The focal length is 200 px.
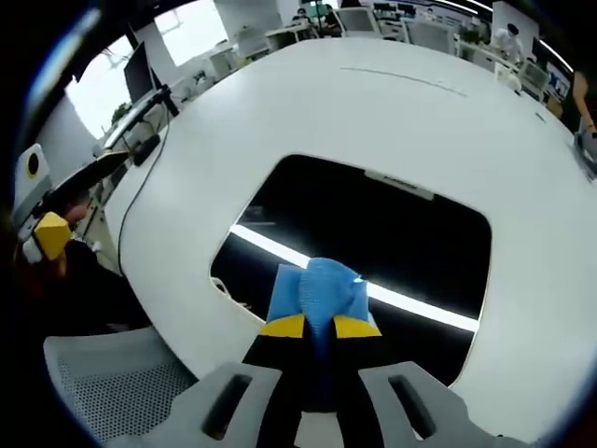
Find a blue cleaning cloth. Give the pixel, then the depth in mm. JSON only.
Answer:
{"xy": [317, 292], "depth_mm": 110}

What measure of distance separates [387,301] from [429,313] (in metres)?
0.034

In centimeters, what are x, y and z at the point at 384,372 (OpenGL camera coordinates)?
(2.6, -5.0, -5.1)

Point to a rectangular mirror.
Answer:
(372, 238)

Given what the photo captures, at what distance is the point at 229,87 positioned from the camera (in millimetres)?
433

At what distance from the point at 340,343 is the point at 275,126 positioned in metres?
0.274

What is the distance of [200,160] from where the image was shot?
0.850 feet

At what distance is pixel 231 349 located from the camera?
0.424 ft

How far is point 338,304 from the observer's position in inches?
4.33

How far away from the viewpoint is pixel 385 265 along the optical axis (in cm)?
13.6

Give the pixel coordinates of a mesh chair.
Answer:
[121, 392]

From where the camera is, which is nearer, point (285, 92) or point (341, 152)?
point (341, 152)

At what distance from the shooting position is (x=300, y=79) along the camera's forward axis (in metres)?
0.341

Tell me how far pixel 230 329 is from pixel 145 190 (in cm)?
32.3

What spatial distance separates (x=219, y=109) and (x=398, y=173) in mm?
400

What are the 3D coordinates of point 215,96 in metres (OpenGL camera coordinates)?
(-0.275, 0.378, -0.423)

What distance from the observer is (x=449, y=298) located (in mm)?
113

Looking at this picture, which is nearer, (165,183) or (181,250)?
(181,250)

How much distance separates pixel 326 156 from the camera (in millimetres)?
204

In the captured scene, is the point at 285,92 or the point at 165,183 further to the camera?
the point at 285,92

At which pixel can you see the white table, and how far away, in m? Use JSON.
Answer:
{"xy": [392, 112], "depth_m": 0.229}
